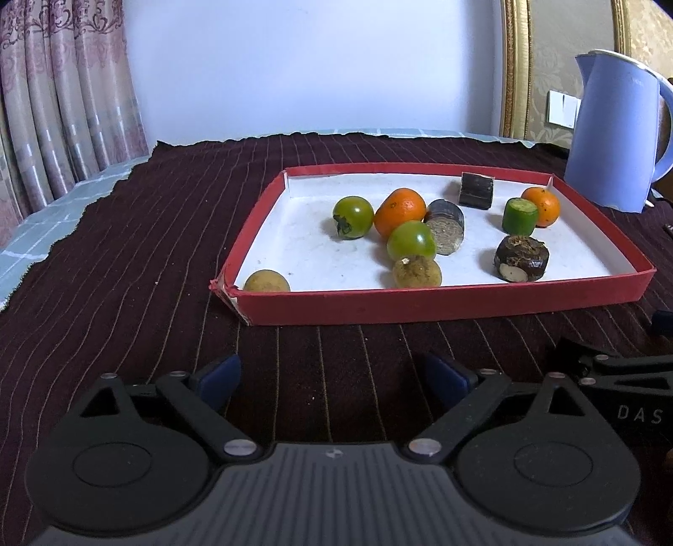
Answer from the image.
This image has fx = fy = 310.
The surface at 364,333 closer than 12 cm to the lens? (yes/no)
No.

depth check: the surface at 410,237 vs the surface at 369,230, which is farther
The surface at 369,230.

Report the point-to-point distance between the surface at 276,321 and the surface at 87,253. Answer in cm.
About 27.2 cm.

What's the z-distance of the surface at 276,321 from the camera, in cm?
About 17.8 cm.

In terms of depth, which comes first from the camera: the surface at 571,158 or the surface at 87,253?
The surface at 87,253.

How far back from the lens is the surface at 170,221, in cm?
About 31.5 cm.

